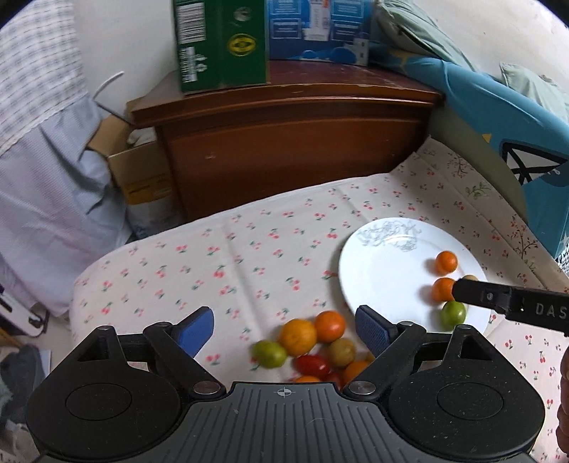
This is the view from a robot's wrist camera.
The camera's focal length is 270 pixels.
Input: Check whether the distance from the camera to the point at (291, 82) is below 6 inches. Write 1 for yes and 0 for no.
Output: 0
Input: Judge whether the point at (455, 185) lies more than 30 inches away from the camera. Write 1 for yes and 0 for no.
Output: 0
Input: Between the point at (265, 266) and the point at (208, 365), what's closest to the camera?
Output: point at (208, 365)
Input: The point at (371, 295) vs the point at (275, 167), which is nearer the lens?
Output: point at (371, 295)
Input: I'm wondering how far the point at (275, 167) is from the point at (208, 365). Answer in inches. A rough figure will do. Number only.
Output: 12
